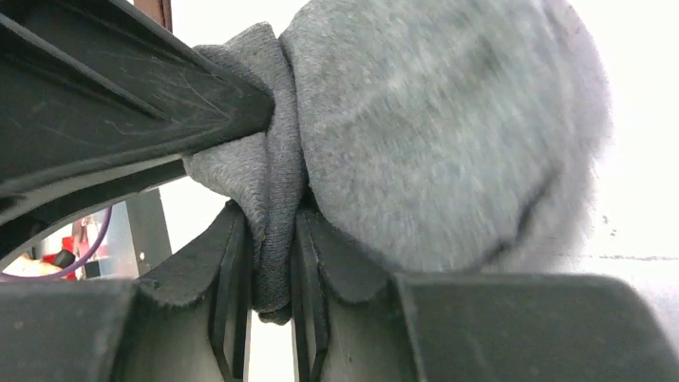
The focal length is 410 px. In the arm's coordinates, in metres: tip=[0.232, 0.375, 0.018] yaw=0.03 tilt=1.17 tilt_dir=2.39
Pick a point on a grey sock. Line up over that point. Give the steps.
Grey sock: at (449, 113)
Spot straight below the gripper: (299, 199)
Error right in the image ≈ 0.063 m
Error up in the image ≈ 0.036 m
Image right, in the arm's axes = (cos(yaw), sin(yaw)) = (cos(0.03), sin(0.03)) = (1.000, 0.030)
Image up, in the arm's axes = (-sin(yaw), cos(yaw)) = (-0.030, 1.000)
Move = error right * image right + error up * image up = 0.063 * (1.000, 0.030) + 0.036 * (-0.030, 1.000) = (0.062, 0.038) m
Goal = tip + move = (0.232, 0.375) + (0.062, 0.038) = (0.294, 0.413) m
Distance to move = sqrt(0.062^2 + 0.038^2) = 0.073 m
Lined up already (within 0.02 m)? 0.073 >= 0.02, so no
